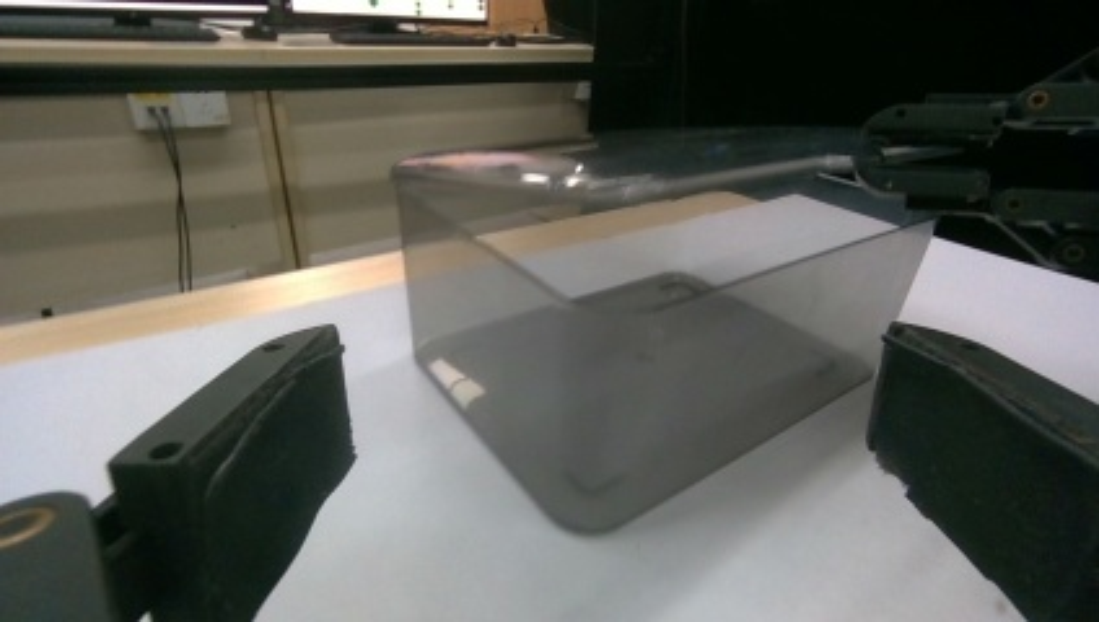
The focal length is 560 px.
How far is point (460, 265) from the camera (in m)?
0.23
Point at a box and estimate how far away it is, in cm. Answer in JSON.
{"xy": [649, 338], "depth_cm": 17.6}
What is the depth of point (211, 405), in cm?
6.6
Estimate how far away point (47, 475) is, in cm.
22.7
